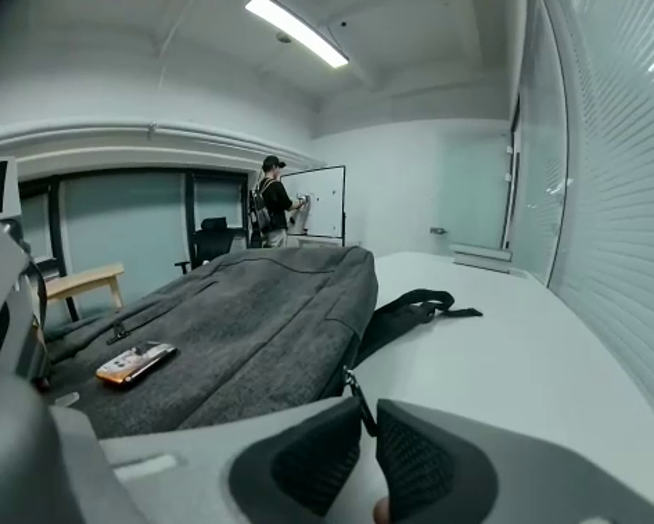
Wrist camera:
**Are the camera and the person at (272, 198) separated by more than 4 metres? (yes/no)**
No

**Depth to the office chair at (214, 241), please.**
2.68 metres

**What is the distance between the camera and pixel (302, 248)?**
0.33 metres

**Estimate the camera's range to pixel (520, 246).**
0.89 metres

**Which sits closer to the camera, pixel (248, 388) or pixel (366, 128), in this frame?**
Pixel (248, 388)

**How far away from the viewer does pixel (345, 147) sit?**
3.37 metres

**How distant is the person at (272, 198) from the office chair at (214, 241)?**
0.96 metres

